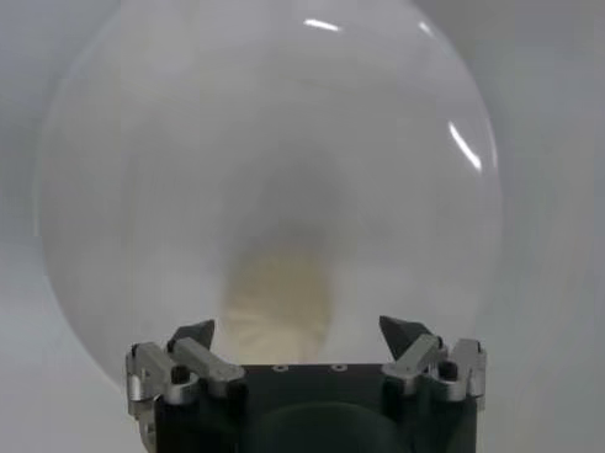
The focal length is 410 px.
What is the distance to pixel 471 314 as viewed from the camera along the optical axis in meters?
0.335

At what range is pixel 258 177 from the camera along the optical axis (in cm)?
28.1

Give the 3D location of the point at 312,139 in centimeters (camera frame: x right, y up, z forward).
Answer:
(0.7, 6.1, 28.8)

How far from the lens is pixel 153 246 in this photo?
0.875 ft

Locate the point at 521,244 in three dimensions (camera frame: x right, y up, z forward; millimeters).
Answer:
(182, -15, 346)

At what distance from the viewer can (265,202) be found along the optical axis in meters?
0.284

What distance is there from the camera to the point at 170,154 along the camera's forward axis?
26.4cm

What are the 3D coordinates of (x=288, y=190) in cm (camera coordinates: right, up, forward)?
(-1.0, 2.5, 28.8)

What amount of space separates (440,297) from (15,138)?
1.042ft

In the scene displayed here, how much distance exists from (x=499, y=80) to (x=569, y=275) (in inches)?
7.03

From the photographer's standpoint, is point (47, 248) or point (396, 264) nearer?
point (47, 248)

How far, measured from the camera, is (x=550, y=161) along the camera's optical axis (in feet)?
1.135

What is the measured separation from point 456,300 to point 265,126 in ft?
0.664

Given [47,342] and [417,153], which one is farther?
[417,153]

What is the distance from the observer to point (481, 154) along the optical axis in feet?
1.041

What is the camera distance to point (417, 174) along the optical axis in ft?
1.017

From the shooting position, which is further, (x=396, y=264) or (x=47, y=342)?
(x=396, y=264)

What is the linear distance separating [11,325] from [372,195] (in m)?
0.259

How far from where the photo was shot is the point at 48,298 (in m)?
0.256

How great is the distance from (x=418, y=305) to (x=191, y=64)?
240 millimetres

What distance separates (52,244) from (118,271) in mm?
43
